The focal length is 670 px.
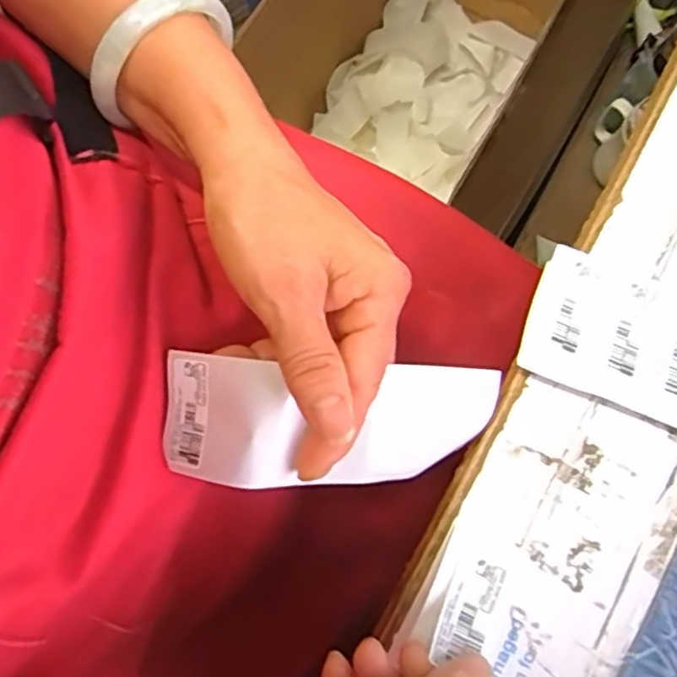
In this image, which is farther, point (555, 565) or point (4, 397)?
point (555, 565)

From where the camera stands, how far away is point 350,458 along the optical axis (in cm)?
28.2

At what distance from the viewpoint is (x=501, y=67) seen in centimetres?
109.7

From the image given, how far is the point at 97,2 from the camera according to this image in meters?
0.274

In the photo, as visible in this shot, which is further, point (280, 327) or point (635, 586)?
point (635, 586)

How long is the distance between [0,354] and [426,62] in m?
0.989

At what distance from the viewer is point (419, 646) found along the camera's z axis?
25.0 cm

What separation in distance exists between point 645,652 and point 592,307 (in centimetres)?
14.6

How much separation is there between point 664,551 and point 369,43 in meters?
0.968

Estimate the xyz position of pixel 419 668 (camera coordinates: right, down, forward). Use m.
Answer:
(0.030, 0.121, 0.245)

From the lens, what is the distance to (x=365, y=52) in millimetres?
1071

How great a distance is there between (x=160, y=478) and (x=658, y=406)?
0.214m

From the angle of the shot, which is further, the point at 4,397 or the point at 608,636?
the point at 608,636

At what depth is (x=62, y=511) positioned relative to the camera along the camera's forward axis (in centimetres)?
25.0

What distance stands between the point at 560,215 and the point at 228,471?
2.572 feet

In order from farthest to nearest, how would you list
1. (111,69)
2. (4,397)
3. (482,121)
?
1. (482,121)
2. (111,69)
3. (4,397)

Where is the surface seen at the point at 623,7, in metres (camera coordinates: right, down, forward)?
(0.370, -0.430, 0.868)

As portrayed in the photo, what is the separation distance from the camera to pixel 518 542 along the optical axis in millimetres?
287

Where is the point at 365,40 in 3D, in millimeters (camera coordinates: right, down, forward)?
(44, -475, 1067)

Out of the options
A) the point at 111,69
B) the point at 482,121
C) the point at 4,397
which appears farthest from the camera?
the point at 482,121

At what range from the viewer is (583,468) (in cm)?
29.3

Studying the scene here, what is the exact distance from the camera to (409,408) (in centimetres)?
28.5

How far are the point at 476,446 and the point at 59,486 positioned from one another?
17.5 centimetres
